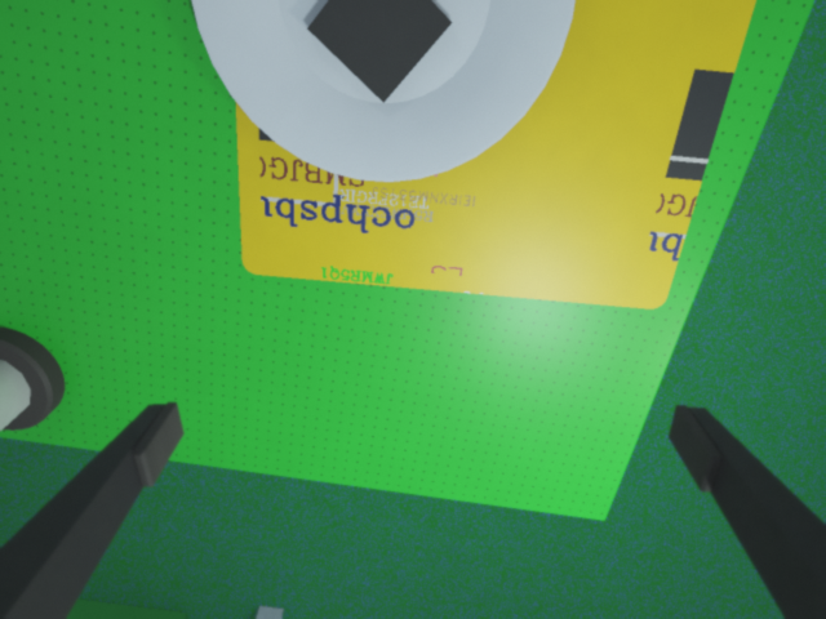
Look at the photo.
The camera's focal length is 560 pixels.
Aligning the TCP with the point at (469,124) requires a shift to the right.
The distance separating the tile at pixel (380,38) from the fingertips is thirty-one centimetres.
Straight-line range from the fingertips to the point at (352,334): thirty-four centimetres.
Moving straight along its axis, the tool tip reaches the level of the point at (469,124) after thirty centimetres.
